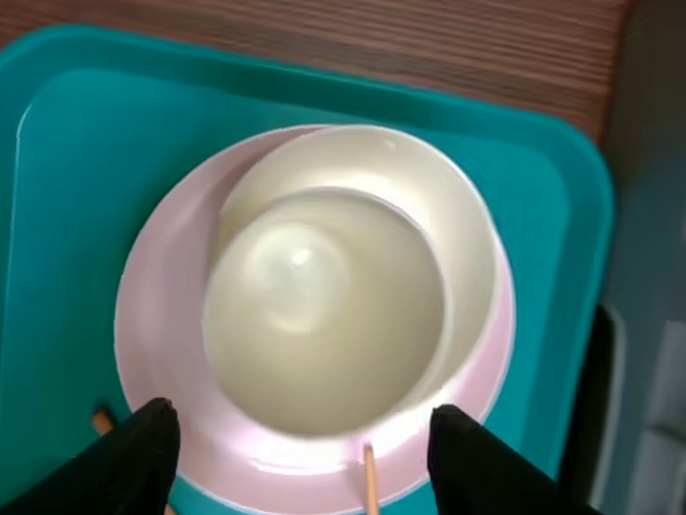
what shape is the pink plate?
round
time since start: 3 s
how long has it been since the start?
3 seconds
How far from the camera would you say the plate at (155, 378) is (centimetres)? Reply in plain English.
It's 20.7 cm away.
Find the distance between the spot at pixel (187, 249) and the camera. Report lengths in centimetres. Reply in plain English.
Maybe 20.5 cm.
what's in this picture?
a cream bowl sits on a pink plate on a teal tray, with two black gripper fingers and a couple of thin wooden sticks near the bottom.
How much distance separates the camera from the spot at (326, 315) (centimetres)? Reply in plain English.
22.8 cm from the camera.
